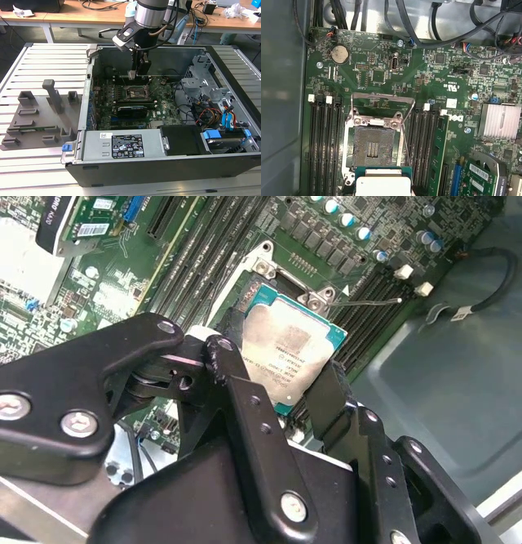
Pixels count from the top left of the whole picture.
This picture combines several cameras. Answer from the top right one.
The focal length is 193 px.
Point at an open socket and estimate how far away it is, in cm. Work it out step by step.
Position in the image: (374, 146)
Edges: (344, 136), (403, 145)
Apparent size = sqrt((403 - 344)^2 + (145 - 136)^2) = 60 px
True size: about 7.7 cm
Distance = focal length * true size / apparent size = 193 * 7.7 / 60 = 24.8 cm
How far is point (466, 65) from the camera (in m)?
0.242
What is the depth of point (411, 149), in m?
0.250
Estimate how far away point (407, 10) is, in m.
0.242
